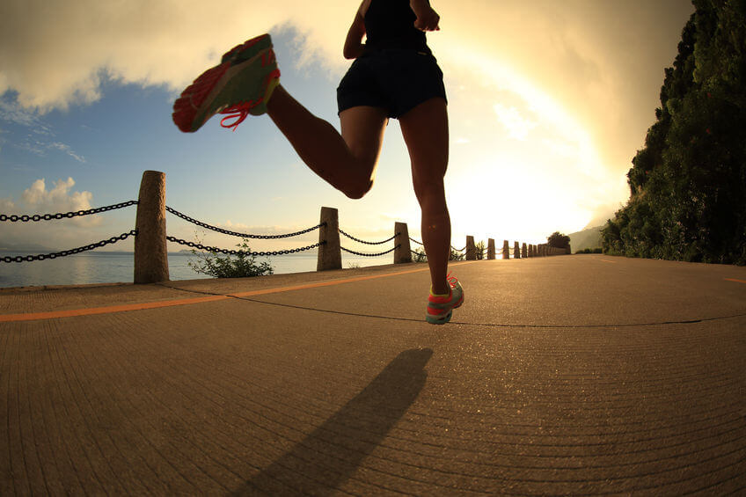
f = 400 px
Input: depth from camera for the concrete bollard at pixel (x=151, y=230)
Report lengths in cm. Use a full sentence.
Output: Looking through the camera, the concrete bollard at pixel (x=151, y=230) is about 274.3 centimetres away.
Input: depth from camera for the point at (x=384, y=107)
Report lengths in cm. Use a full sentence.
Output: Looking through the camera, the point at (x=384, y=107) is about 119.4 centimetres away.
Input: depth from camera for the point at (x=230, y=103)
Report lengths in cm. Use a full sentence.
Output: Looking through the camera, the point at (x=230, y=103) is about 87.9 centimetres away.
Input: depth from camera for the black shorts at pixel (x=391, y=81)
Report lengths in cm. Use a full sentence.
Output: Looking through the camera, the black shorts at pixel (x=391, y=81) is about 113.7 centimetres away.
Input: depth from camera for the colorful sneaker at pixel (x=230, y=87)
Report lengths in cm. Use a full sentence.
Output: Looking through the camera, the colorful sneaker at pixel (x=230, y=87) is about 87.7 centimetres away.
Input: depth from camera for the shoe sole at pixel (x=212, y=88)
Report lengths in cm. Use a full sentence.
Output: Looking through the camera, the shoe sole at pixel (x=212, y=88) is about 87.0 centimetres away.
